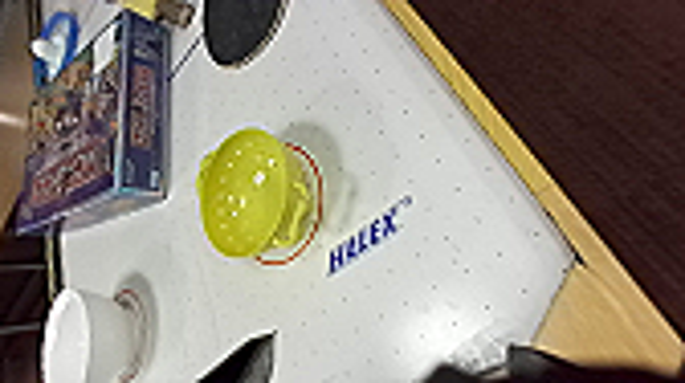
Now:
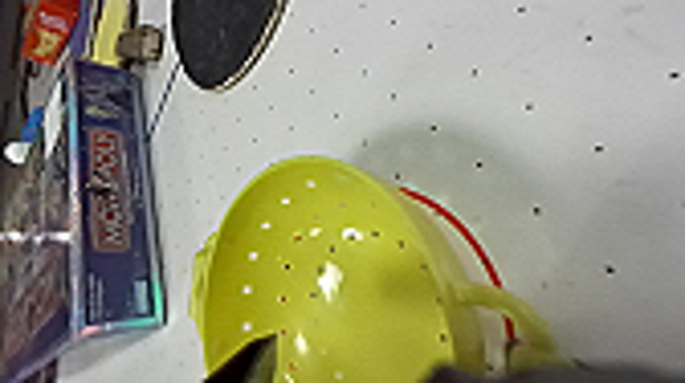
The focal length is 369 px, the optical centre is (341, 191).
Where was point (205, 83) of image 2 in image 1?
[219, 59]
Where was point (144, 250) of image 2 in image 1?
[159, 152]
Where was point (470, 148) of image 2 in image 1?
[328, 140]
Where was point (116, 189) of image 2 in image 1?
[145, 109]
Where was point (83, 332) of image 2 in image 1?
[121, 190]
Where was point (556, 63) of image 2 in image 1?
[360, 116]
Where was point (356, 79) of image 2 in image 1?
[296, 92]
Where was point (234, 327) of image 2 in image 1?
[215, 196]
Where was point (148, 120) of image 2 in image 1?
[172, 64]
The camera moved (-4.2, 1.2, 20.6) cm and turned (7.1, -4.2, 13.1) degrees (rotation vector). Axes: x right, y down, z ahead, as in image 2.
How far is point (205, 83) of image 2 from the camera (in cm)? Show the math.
Same point in image 1: (219, 59)
Lens distortion: small
With the camera's turn undone = (219, 59) rotated by (-7.1, 4.2, -13.1) degrees = (231, 137)
Parallax in y = 137 − 83 = 54 px
Pixels from centre = 137 − 191 = -54 px
Depth = (focal length × move down − pixels from centre × move ahead) ÷ parallax = (369 × 1.2 − (-54) × 20.6) ÷ 54 = (442.8 − (-1112.4)) ÷ 54 = 1555.2 ÷ 54 = 28.8 cm
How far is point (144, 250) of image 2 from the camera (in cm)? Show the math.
Same point in image 1: (159, 152)
Lens distortion: small
With the camera's turn undone = (159, 152) rotated by (-7.1, 4.2, -13.1) degrees = (192, 236)
Parallax in x = 192 − 144 = 48 px
Pixels from centre = 192 − 341 = -149 px
Depth = (focal length × move right − pixels from centre × move ahead) ÷ parallax = (369 × (-4.2) − (-149) × 20.6) ÷ 48 = (-1549.8 − (-3069.4)) ÷ 48 = 1519.6 ÷ 48 = 31.7 cm
